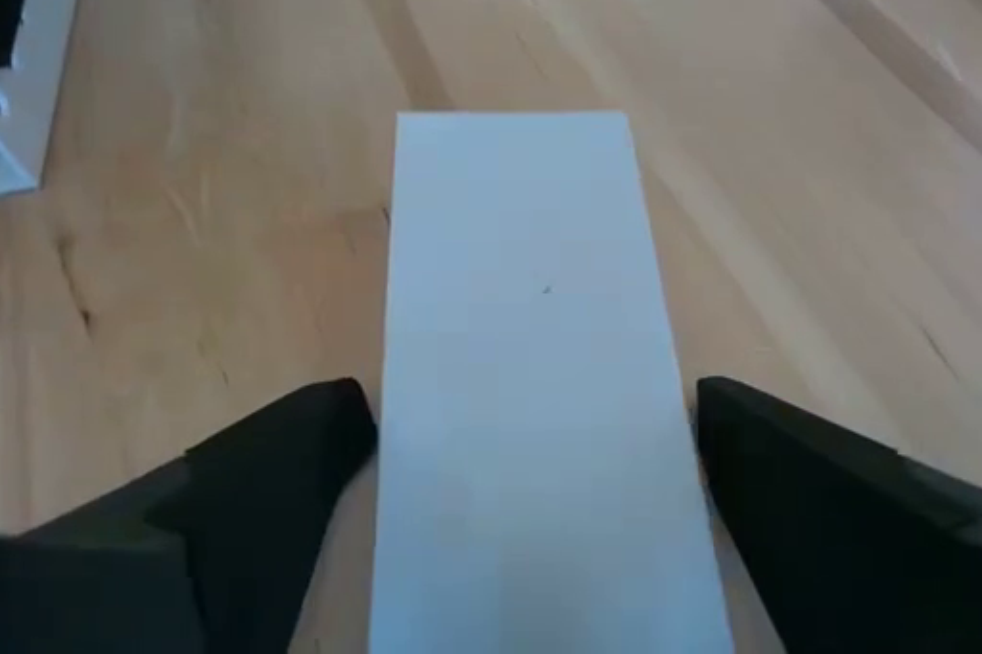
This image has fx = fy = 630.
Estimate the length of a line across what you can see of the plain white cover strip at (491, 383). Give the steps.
True span ≈ 4.4 cm
Opposite edges: (384, 383), (679, 383)
Apparent span = 679 - 384 = 295 px
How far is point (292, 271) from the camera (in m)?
0.110
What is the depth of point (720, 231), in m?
0.116
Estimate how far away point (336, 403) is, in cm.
9.5
